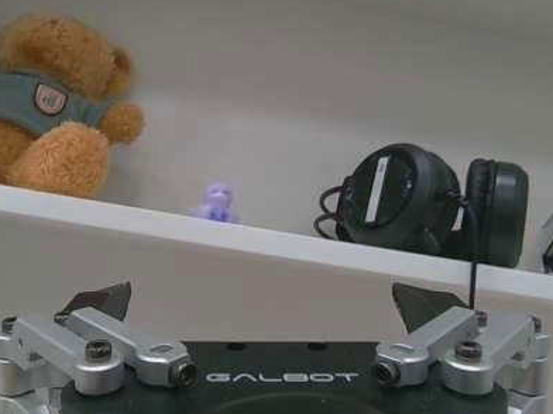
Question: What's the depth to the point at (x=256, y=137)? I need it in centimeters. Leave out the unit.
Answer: 65.3

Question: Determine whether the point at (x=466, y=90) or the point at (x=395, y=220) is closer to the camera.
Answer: point at (x=395, y=220)

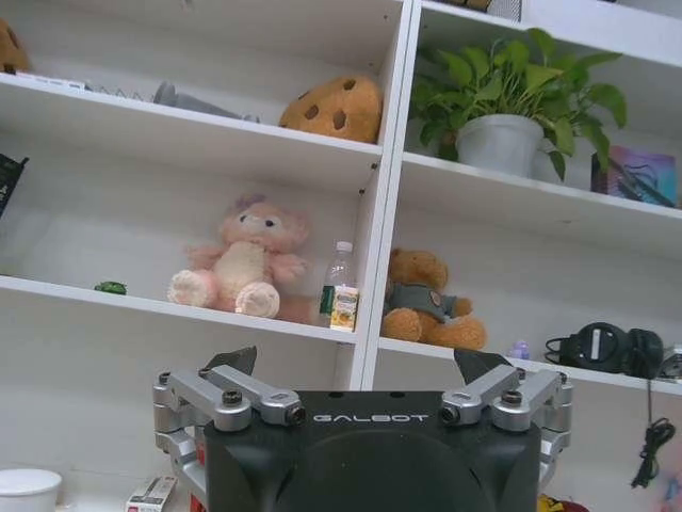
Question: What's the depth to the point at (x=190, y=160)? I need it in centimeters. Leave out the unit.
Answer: 90.4

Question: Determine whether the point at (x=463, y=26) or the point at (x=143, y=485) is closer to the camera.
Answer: point at (x=143, y=485)

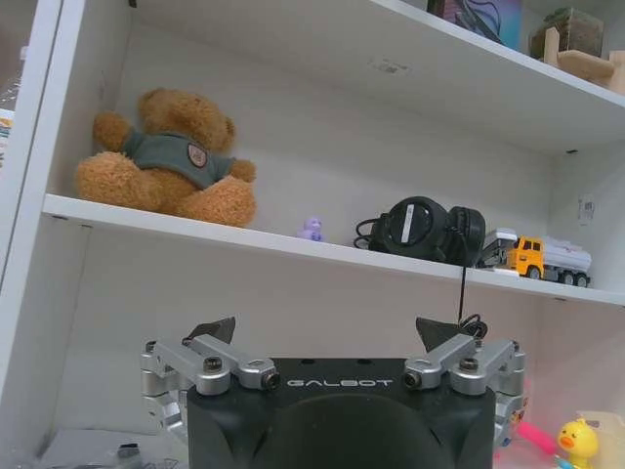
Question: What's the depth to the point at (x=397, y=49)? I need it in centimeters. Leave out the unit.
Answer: 58.8

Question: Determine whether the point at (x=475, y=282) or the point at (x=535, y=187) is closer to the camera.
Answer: point at (x=475, y=282)

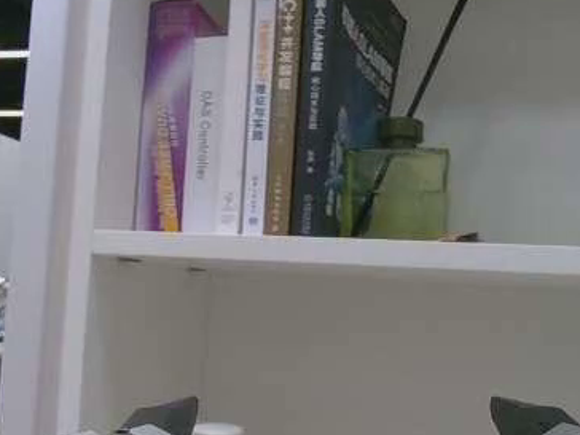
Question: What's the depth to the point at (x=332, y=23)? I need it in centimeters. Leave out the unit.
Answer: 49.3

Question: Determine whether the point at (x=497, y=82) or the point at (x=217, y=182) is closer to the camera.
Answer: point at (x=217, y=182)

